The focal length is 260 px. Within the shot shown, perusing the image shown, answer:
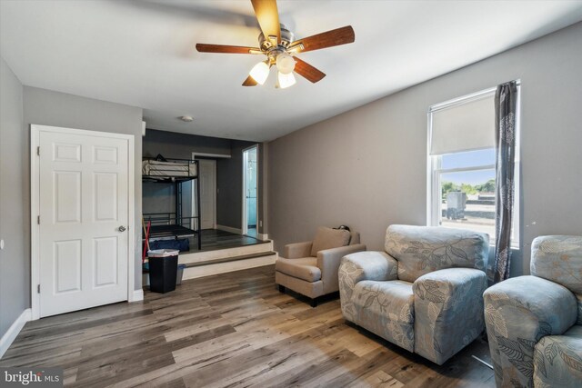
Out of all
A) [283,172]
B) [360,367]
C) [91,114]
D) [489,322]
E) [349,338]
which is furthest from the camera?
[283,172]

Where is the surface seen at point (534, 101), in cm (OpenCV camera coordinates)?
(190, -73, 202)

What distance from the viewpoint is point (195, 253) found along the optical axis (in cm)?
425

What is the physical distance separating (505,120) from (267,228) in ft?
13.7

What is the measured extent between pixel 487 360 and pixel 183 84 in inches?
142

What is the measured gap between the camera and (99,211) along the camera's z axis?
301cm

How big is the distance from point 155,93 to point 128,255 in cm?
197

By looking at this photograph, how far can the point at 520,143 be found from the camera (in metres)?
2.09

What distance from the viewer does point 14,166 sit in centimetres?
244

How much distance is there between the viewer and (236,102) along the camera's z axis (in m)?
3.15

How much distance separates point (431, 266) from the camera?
233 cm

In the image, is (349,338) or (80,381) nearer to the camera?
(80,381)

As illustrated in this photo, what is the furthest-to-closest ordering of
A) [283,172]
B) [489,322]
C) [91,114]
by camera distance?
1. [283,172]
2. [91,114]
3. [489,322]

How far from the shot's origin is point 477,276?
1.97m

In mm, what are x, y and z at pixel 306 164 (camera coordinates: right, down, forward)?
(270, -493, 4371)

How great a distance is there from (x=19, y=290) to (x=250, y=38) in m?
3.19

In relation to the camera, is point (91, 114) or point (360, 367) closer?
point (360, 367)

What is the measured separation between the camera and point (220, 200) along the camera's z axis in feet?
23.4

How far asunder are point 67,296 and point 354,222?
11.4 ft

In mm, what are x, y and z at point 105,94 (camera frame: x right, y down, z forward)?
(-2065, -1101, 2863)

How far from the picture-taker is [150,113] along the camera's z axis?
137 inches

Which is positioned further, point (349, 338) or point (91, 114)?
point (91, 114)

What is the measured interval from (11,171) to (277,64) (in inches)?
105
